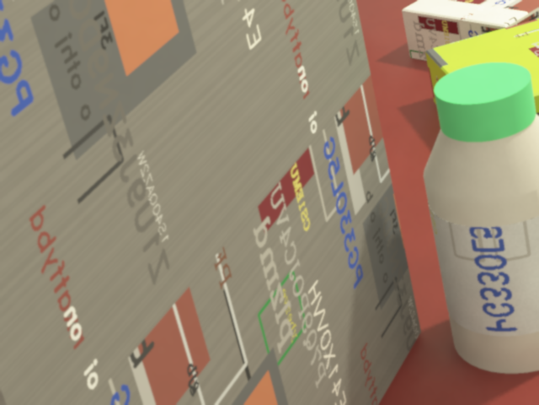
Give me the direct distance from the spot at pixel (347, 309) to the bottle at (488, 213). Answer in a sentence. A string stretched from the spot at pixel (347, 309) to the bottle at (488, 213) would measure 5.3 cm.
how far away is the spot at pixel (437, 380) from the camera in this shot
Answer in a sentence. The estimated depth of the spot at pixel (437, 380) from the camera is 43.9 cm.
What's the distance to the spot at pixel (322, 240) from the camera position? Answer in a sentence. Relative to the camera, the spot at pixel (322, 240) sits at a depth of 39.2 cm.
I'd like to know the distance between the spot at pixel (72, 269) and the spot at pixel (231, 55). Answer in a sentence. In the real scene, the spot at pixel (72, 269) and the spot at pixel (231, 55) are separated by 8.4 cm, point to point.
How far off is the bottle at (488, 213) from whoever took this picture? Answer in a sentence. The distance from the camera to the bottle at (488, 213) is 40.5 cm.
